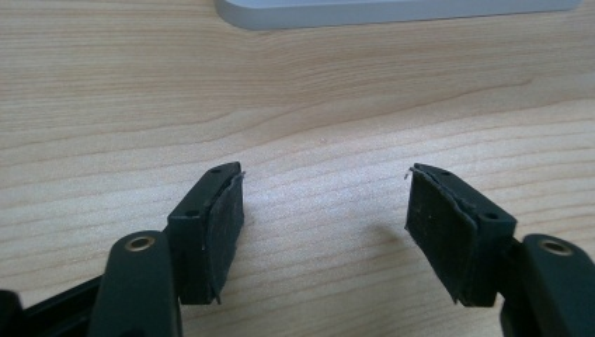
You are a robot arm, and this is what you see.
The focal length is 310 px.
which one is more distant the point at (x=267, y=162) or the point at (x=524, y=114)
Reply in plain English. The farther one is the point at (x=524, y=114).
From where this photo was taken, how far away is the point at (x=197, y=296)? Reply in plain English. Its depth is about 69 mm.
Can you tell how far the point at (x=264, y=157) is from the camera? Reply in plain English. Roughly 122 mm.
